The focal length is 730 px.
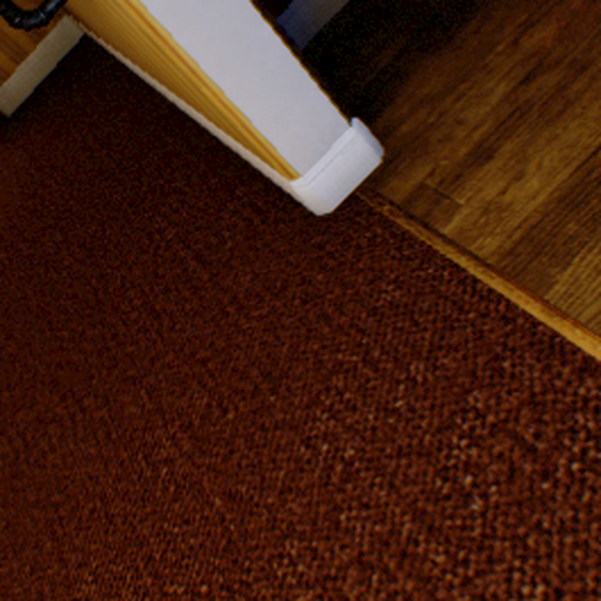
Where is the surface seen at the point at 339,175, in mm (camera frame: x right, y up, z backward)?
(91, 361, -2092)

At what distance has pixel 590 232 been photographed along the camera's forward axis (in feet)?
5.65

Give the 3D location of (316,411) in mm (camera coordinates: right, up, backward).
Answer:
(17, -258, -1848)

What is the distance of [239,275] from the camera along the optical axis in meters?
2.22

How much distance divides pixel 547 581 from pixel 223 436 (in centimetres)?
81

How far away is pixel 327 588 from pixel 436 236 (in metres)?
0.85

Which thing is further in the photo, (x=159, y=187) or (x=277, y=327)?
(x=159, y=187)

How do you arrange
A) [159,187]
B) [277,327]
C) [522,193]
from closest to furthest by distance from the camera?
[522,193]
[277,327]
[159,187]

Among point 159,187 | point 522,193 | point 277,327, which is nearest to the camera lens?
point 522,193

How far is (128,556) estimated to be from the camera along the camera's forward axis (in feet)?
6.30

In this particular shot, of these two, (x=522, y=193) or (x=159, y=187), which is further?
(x=159, y=187)

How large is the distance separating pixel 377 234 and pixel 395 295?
208mm

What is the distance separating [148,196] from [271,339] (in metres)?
0.97

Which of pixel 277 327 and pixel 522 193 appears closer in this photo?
pixel 522 193

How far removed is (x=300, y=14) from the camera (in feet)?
8.40

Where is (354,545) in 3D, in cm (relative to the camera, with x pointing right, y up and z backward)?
(9, -50, -164)

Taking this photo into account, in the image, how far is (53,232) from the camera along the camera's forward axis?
9.74ft

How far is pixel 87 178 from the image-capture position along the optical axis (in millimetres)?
3044

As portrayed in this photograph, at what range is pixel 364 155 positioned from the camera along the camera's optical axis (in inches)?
82.7

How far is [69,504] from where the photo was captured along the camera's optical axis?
2122 mm

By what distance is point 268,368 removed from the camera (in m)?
1.99

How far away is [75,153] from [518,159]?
6.80 ft

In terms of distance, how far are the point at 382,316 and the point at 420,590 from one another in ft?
2.03
